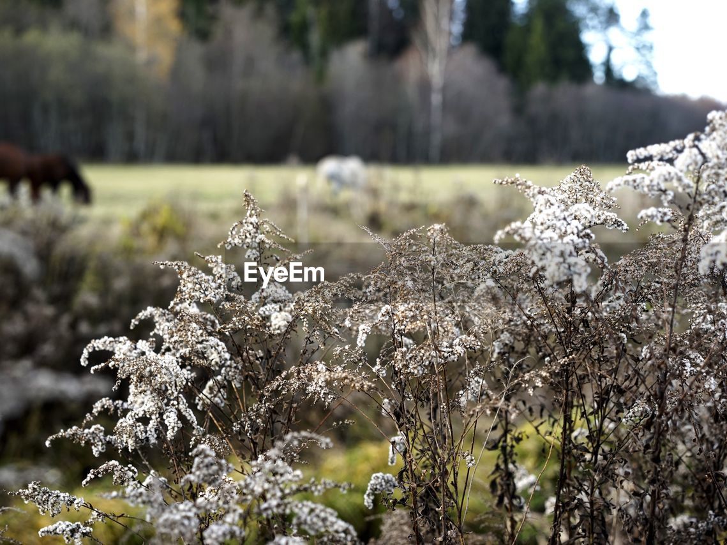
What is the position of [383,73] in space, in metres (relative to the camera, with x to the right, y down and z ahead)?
(0.97, -9.51, 33.25)

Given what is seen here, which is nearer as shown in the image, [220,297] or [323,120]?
[220,297]

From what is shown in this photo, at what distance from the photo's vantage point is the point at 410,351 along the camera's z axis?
6.45 ft

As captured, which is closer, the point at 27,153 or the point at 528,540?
the point at 528,540

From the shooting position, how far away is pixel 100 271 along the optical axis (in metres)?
7.06

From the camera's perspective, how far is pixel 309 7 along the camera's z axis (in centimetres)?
3429

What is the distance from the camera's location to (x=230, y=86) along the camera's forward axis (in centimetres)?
2990

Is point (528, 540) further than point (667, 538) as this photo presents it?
Yes

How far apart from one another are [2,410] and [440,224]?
1.40 meters

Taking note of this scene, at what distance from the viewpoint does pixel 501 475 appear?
256 centimetres

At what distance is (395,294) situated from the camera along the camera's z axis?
222cm

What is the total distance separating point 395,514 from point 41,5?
111 ft

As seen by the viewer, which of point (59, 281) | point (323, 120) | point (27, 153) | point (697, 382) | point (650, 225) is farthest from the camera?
point (323, 120)

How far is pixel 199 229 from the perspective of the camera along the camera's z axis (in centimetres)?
1009

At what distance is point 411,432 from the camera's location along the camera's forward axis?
8.16 feet

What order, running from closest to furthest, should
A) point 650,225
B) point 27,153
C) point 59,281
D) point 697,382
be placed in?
point 697,382 → point 59,281 → point 650,225 → point 27,153

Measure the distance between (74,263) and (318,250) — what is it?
12.2 feet

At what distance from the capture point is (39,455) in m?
4.85

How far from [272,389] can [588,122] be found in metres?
29.8

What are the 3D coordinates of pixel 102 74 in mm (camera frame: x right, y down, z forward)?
(-9877, -7473, 26040)

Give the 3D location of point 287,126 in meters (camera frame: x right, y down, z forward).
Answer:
(-3.42, -6.56, 31.15)

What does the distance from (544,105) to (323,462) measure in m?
30.6

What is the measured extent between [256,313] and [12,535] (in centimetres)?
147
